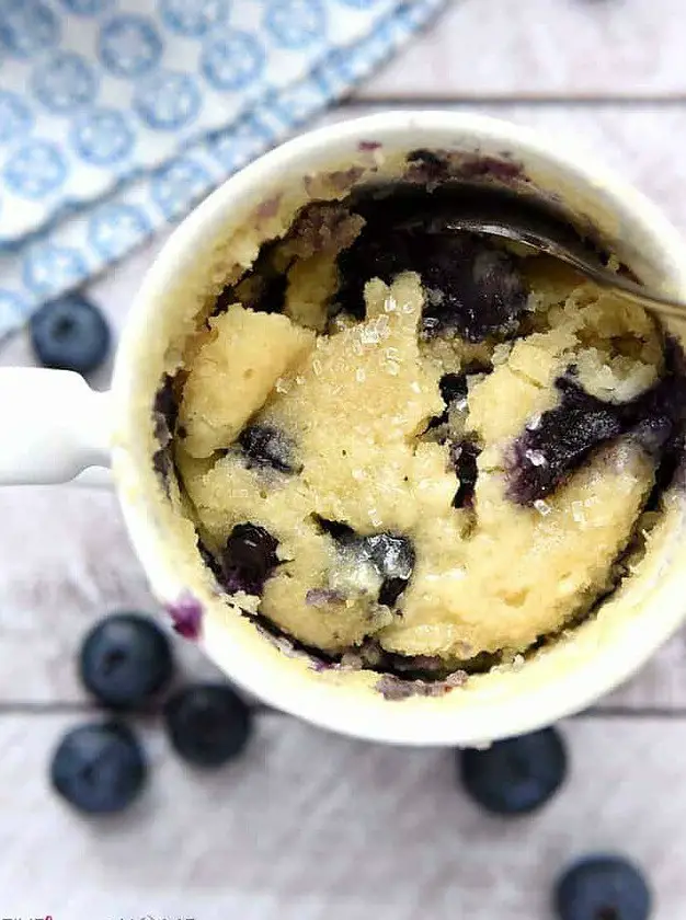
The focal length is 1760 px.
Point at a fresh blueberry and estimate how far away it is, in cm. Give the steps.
Location: (515, 772)
Edges: (465, 788), (566, 757)
Apparent span = √((566 - 465)² + (788 - 757)²) = 106 px
Actual span ≈ 1.6 cm
Depth = focal length × actual span / apparent span = 1760 × 1.6 / 106 = 26.6 cm
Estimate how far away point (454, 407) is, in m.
0.216
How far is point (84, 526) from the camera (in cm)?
27.6
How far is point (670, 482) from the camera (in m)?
0.214
